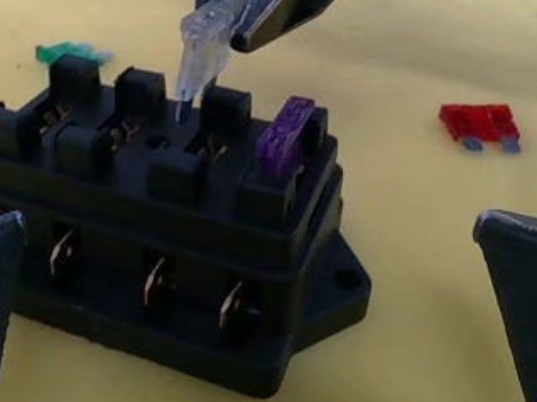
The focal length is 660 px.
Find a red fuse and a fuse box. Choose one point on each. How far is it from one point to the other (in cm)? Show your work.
Red fuse: at (482, 125), depth ≈ 19.1 cm
Fuse box: at (156, 232), depth ≈ 12.0 cm
Gap across the image ≈ 9.6 cm
Depth gap = 19.1 − 12.0 = 7.1 cm
Total distance = √(gap across the image² + depth gap²) = √(9.6² + 7.1²) = 11.9 cm
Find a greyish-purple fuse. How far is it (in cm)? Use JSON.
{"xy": [287, 135], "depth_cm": 11.5}
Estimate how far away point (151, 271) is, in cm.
12.5
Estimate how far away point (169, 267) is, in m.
0.126
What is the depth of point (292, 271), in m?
0.114
